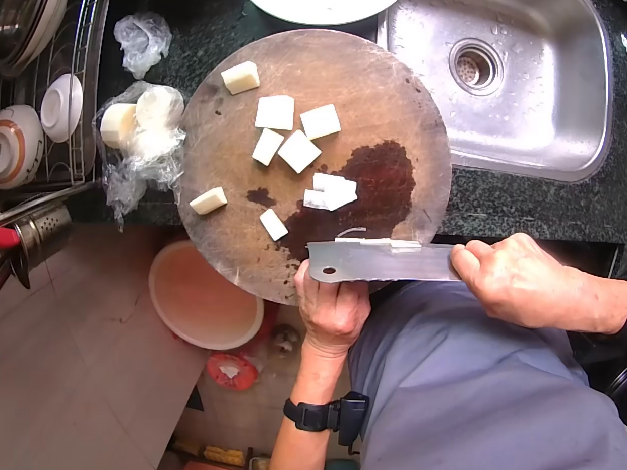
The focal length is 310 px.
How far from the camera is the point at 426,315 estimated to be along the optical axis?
357mm

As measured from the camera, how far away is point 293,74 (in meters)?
0.291

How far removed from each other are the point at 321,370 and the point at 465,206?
10.70 inches

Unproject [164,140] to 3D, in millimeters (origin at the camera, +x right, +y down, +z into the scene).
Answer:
(-170, -107, 313)

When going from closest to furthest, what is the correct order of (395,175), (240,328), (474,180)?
(395,175) → (474,180) → (240,328)

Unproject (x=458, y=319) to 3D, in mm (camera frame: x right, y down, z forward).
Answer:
(161, 95, 312)

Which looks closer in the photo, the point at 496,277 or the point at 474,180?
the point at 496,277

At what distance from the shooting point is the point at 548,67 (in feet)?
1.305

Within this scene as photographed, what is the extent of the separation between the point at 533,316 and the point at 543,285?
27 mm

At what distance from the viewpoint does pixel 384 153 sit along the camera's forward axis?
30.9 centimetres

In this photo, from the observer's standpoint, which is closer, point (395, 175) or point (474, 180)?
point (395, 175)

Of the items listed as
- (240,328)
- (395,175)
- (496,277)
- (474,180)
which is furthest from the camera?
(240,328)

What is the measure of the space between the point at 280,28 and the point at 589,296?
0.423m

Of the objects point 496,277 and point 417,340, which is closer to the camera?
point 496,277

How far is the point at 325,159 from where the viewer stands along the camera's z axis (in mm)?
317

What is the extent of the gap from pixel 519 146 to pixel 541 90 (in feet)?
0.437

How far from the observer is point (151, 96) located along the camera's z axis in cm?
29.9

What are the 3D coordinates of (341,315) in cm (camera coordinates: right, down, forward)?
(2.8, 8.2, 30.8)

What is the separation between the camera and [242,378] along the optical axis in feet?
4.306

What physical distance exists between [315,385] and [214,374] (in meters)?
1.182

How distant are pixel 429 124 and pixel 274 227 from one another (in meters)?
0.200

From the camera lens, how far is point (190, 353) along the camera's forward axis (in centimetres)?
116.7

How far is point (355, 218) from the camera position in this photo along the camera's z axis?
1.091 feet
